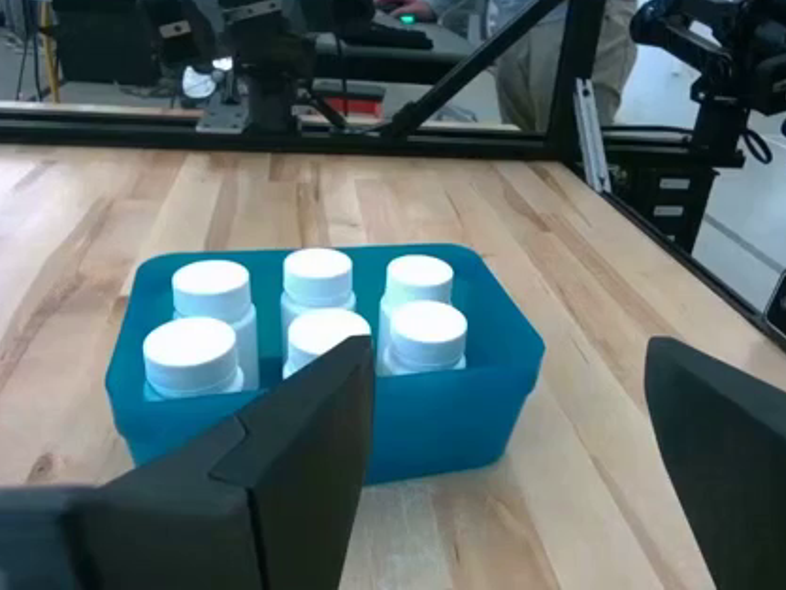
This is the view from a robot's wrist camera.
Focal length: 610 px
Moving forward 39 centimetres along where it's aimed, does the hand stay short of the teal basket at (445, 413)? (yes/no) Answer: No
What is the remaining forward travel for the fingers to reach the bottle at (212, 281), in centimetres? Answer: 19.2 centimetres.
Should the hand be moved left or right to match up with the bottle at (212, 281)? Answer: I'd say left.
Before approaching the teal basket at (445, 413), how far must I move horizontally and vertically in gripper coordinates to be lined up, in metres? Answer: Shift 0.017 metres left and 0.128 metres down.
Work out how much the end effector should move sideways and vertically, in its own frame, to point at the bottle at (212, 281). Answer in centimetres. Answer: The gripper should go 13.7 centimetres left and 6.3 centimetres down.
